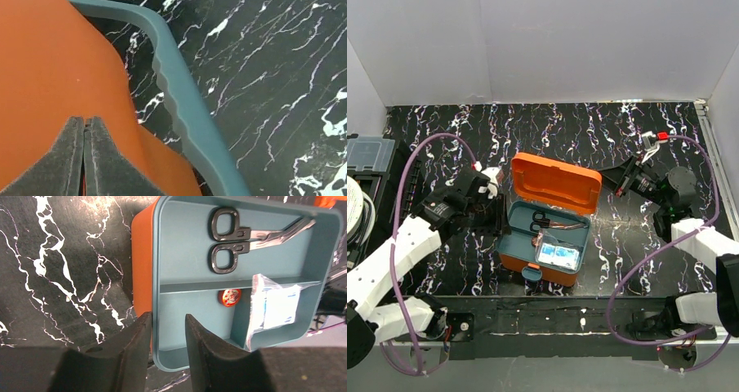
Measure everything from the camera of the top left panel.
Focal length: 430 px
<question>Which of the spot at pixel [283, 9] and the spot at pixel [117, 49] is at the front, depth-wise?</question>
<answer>The spot at pixel [283, 9]</answer>
<question>Which is closest to the camera between the spot at pixel [22, 154] and the spot at pixel [53, 121]?</question>
<answer>The spot at pixel [22, 154]</answer>
<question>distance camera the spot at pixel [322, 23]</question>
<answer>42.3 centimetres</answer>
<question>Tell me how far into the scene the spot at pixel [25, 98] sits, measured from the camera.</question>
<answer>17.2 centimetres</answer>
<question>What depth would a depth sensor at the camera report for the spot at pixel [250, 79]?</question>
<answer>44.0 centimetres</answer>
<question>Next, the distance between the spot at pixel [283, 9] and the spot at pixel [322, 23].</question>
<answer>5.2 centimetres</answer>
